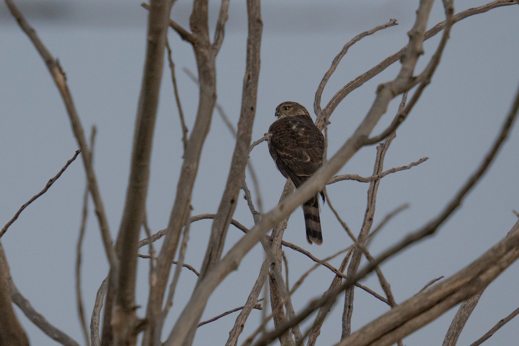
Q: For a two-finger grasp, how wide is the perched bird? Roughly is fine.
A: 0.1 meters
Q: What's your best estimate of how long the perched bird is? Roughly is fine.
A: 0.3 meters
